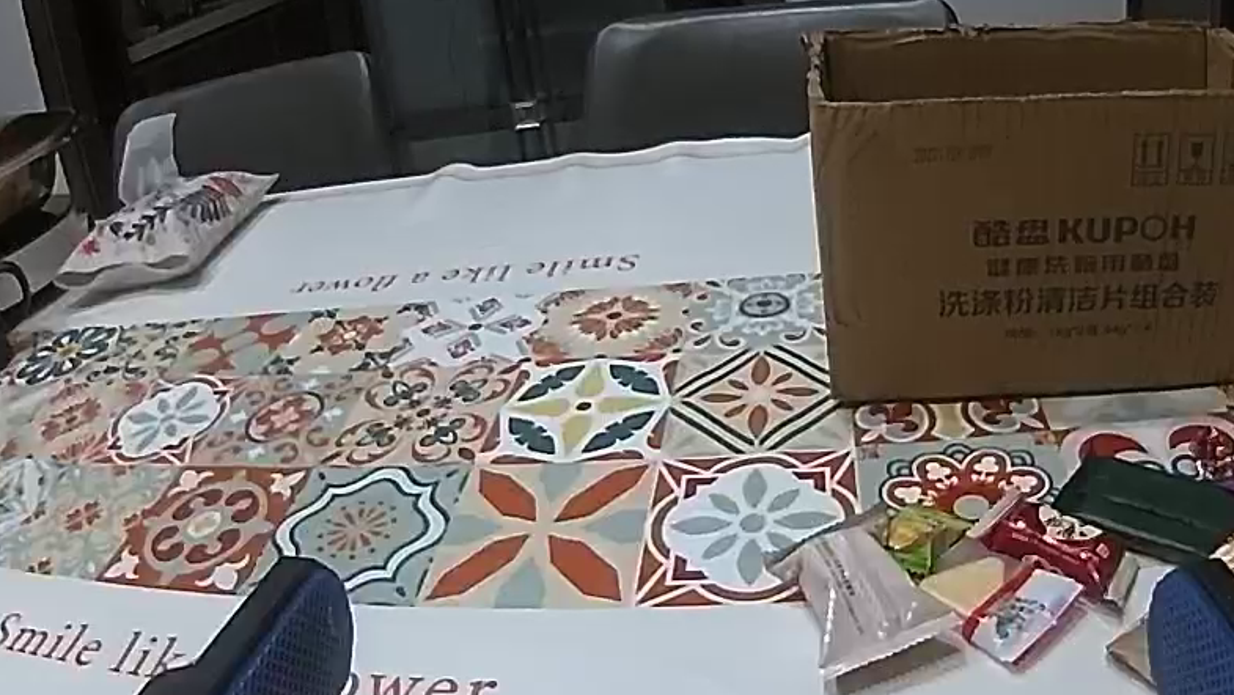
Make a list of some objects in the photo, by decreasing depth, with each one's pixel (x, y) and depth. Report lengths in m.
black chair: [312, 121]; 0.979 m
snack packet: [918, 538]; 0.353 m
snack packet: [1074, 547]; 0.330 m
snack packet: [1009, 628]; 0.313 m
snack packet: [866, 609]; 0.312 m

